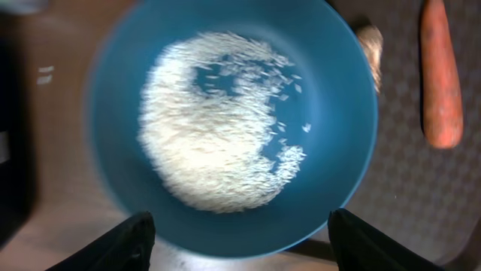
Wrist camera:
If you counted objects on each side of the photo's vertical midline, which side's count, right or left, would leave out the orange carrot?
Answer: left
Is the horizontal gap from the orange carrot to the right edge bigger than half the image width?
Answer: no
